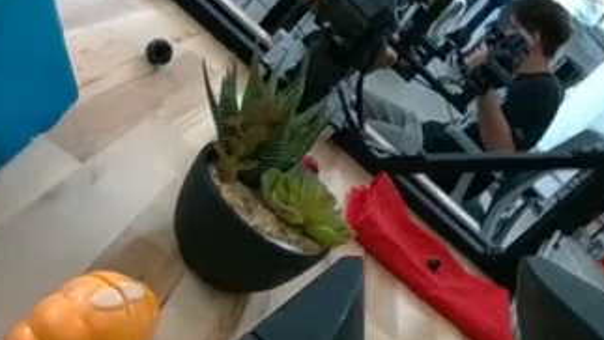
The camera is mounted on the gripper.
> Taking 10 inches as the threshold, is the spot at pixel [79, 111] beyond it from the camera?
yes
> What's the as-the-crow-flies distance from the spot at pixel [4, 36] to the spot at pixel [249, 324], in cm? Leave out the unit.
22.7
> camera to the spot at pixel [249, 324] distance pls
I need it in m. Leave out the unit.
0.388
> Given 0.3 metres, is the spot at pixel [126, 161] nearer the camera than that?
no
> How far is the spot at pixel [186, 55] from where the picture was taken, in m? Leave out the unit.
0.652
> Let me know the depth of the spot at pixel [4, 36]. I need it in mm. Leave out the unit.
391
